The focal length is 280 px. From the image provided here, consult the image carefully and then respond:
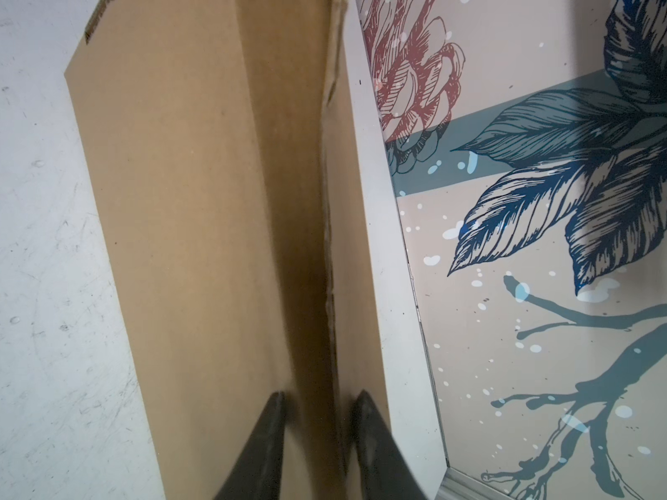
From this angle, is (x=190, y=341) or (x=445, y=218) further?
(x=445, y=218)

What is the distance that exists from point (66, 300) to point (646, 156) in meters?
0.535

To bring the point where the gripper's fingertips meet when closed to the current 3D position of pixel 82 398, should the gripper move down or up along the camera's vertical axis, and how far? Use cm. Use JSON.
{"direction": "down", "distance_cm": 3.8}

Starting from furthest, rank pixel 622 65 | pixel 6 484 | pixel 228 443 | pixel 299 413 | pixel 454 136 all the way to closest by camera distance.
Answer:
pixel 454 136
pixel 622 65
pixel 6 484
pixel 228 443
pixel 299 413

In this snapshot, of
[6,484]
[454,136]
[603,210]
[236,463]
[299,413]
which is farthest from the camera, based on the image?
[454,136]

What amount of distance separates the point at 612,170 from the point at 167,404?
0.480m

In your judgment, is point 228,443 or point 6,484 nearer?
point 228,443

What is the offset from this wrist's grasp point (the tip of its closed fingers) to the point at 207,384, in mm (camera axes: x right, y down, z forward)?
(-51, 7, 30)

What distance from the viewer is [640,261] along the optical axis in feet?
1.137

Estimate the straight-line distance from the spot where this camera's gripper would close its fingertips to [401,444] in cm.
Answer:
43.6

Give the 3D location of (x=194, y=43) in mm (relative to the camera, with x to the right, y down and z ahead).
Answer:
(-45, -62, 88)

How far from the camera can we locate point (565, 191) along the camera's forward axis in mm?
366

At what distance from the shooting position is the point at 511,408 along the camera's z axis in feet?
1.639

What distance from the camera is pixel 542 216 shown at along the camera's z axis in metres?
0.389

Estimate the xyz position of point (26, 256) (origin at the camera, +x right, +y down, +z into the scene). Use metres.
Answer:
(-0.176, 0.004, 0.152)

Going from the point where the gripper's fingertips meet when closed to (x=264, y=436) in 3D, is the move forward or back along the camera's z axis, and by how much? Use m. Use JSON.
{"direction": "back", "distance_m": 0.022}

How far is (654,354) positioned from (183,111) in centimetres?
54.6

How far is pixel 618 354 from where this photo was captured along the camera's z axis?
38.7 centimetres

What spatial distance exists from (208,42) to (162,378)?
0.526 ft

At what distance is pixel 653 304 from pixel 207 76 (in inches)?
19.94

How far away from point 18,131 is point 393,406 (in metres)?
0.484

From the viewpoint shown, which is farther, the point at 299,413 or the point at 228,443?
the point at 228,443

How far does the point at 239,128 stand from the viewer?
82 mm

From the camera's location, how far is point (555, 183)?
36.9 centimetres

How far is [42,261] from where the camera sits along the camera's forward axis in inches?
6.18

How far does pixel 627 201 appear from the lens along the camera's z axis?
0.337 m

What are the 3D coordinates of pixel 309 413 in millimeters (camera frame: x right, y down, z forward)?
(-8, 47, 87)
